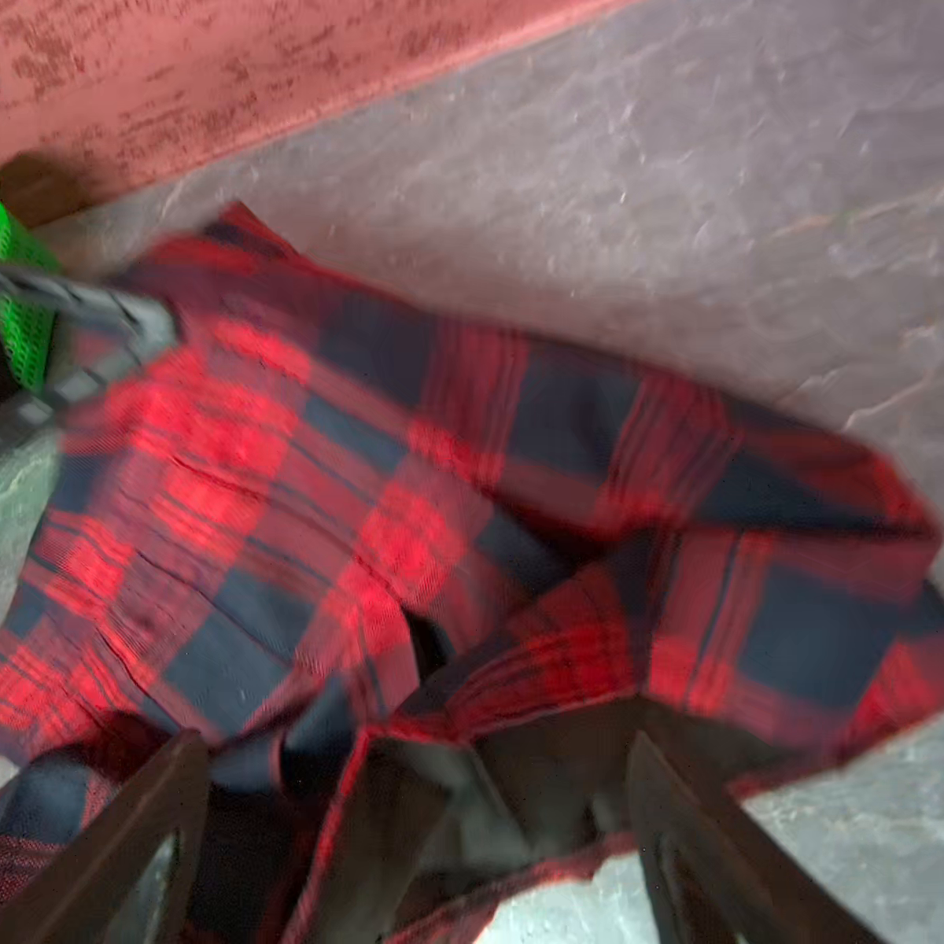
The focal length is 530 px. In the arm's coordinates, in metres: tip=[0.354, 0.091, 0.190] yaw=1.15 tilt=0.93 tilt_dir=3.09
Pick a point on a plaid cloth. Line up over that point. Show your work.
Plaid cloth: pixel (390, 522)
Going straight down, the gripper lands at: (568, 713)
Error right in the picture ≈ -0.069 m
Error up in the picture ≈ 0.081 m
Picture right, in the arm's axes = (cos(yaw), sin(yaw)) = (cos(1.15), sin(1.15)) = (0.408, 0.913)
Picture up, in the arm's axes = (-sin(yaw), cos(yaw)) = (-0.913, 0.408)
Move = error right * picture right + error up * picture up = -0.069 * (0.408, 0.913) + 0.081 * (-0.913, 0.408) = (-0.102, -0.030) m
New position = tip + move = (0.354, 0.091) + (-0.102, -0.030) = (0.252, 0.061) m
Length of the move = sqrt((-0.102)^2 + (-0.030)^2) = 0.106 m
Already lined up (within 0.02 m)? 0.106 >= 0.02, so no
